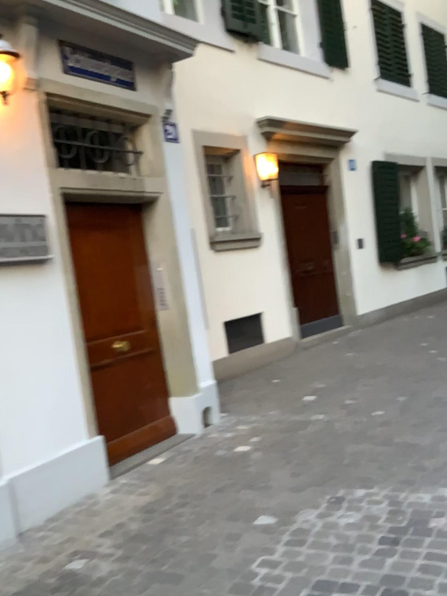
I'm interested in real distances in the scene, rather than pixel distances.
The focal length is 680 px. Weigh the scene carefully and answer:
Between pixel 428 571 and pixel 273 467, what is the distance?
1.60m

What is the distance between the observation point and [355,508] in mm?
3439

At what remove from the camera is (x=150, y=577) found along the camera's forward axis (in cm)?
296

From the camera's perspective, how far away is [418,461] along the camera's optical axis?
4017 millimetres

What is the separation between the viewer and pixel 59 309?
13.9 ft

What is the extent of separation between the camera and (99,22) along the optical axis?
14.4 feet

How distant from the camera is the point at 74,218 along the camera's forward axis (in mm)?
4723

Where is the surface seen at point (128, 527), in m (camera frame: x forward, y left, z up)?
(3.55, 0.50, -1.21)

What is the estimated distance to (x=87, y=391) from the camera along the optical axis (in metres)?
4.53

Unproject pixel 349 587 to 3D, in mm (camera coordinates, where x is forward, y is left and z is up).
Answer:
(2665, -500, -1150)

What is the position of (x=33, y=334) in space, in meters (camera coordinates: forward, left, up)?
(4.01, 1.12, -0.22)

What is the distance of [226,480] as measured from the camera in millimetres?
4099

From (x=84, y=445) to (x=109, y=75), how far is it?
255 cm

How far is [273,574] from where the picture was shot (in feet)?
9.32
